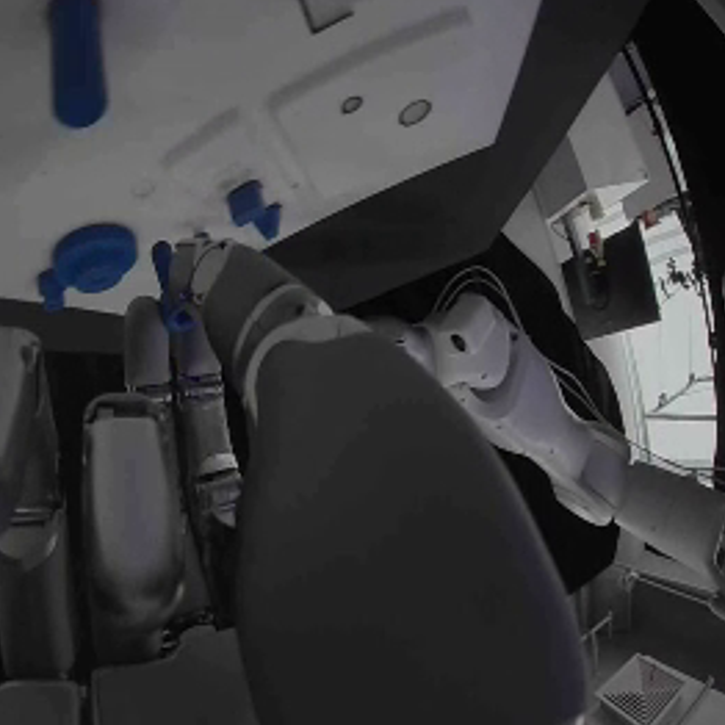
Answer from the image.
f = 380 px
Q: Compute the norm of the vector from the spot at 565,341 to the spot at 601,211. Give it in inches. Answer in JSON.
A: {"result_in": 19.1}
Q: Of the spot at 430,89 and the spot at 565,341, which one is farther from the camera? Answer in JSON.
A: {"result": "spot at 565,341"}
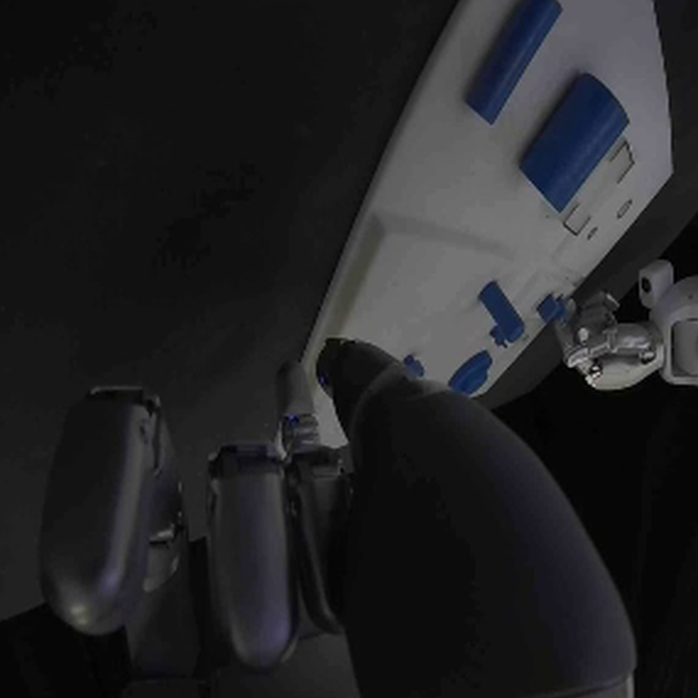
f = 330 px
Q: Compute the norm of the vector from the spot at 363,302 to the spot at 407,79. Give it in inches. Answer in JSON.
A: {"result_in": 3.2}
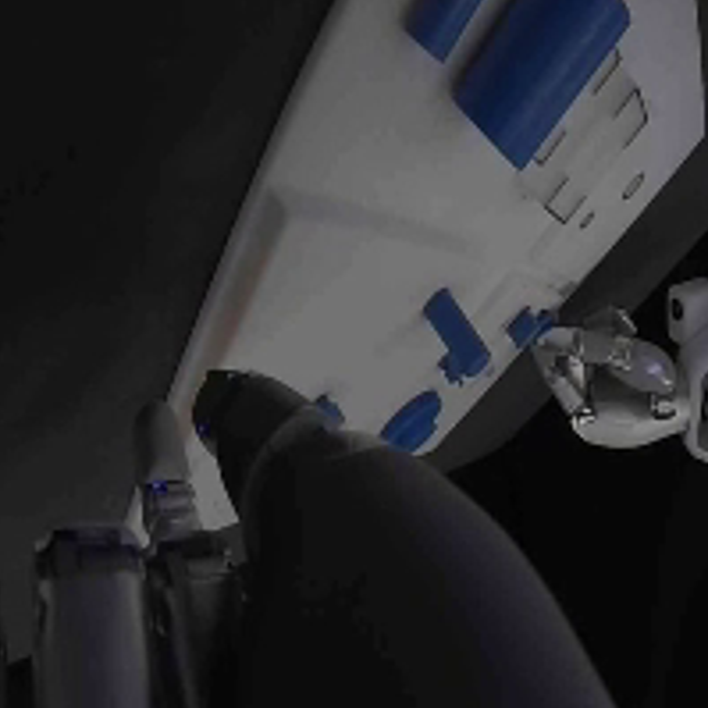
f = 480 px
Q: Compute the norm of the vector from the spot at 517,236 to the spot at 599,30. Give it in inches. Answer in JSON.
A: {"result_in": 5.5}
